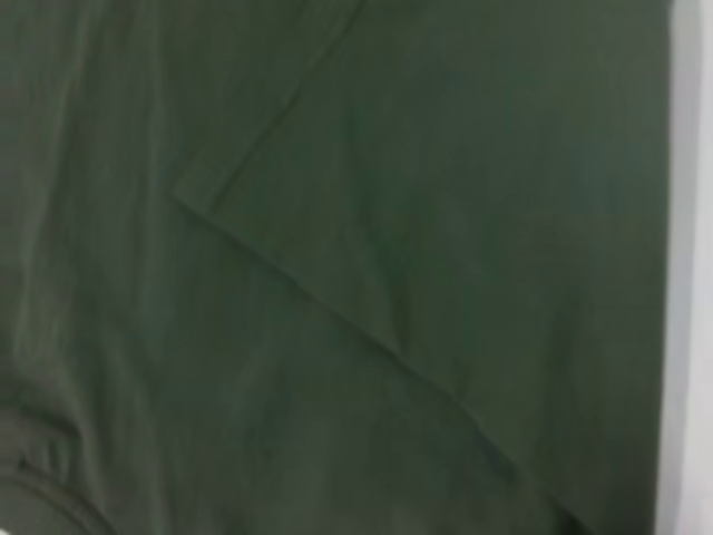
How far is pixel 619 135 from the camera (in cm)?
21.2

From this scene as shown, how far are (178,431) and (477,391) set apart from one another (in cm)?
11.3

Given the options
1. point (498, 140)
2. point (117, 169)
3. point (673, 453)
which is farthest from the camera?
point (117, 169)

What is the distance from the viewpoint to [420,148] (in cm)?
23.7

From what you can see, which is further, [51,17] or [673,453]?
[51,17]

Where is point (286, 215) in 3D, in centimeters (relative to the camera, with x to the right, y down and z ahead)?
(-2.9, -2.0, 25.3)

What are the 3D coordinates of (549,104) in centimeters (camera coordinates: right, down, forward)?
(6.1, -5.4, 22.2)

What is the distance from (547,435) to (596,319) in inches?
1.48

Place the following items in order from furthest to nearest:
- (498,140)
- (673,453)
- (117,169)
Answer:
(117,169), (498,140), (673,453)

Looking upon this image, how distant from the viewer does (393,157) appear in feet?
0.790

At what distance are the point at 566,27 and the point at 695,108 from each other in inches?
1.97

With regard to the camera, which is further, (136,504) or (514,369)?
(136,504)

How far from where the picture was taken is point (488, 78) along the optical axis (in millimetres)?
233

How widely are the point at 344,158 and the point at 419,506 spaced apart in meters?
0.123

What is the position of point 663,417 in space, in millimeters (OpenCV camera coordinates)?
(85, 42, 193)

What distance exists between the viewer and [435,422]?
217mm

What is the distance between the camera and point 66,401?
0.900 ft

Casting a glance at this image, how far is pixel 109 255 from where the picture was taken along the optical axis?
28.2 centimetres

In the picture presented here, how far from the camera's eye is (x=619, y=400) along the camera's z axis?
19.7cm

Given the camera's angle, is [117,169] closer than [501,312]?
No

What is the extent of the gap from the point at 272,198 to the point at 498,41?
0.099m

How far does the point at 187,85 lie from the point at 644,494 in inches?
9.07

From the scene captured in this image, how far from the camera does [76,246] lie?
0.953ft
